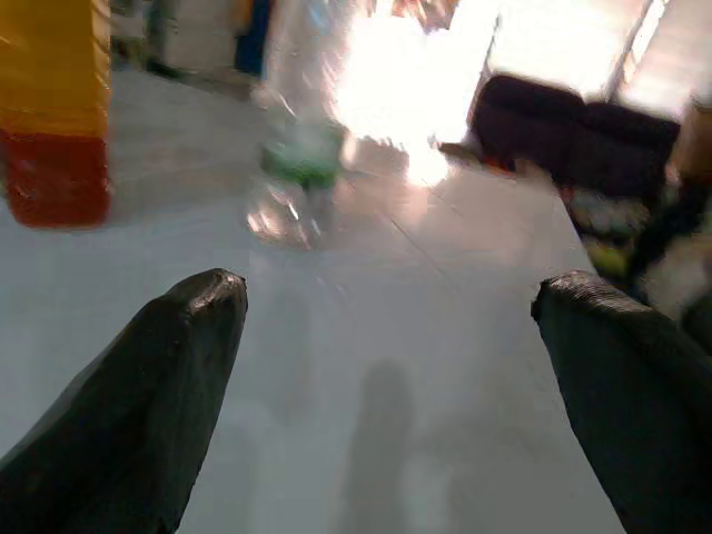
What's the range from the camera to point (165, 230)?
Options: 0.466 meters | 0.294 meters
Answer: 0.294 meters
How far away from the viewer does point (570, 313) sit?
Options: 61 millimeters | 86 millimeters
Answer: 86 millimeters
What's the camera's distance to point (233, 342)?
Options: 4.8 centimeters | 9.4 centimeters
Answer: 9.4 centimeters
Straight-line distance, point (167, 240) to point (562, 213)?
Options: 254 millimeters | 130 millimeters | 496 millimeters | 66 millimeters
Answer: 496 millimeters
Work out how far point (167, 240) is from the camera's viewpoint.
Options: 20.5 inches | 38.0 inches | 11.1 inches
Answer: 11.1 inches
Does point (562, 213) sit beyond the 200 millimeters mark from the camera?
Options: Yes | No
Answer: Yes
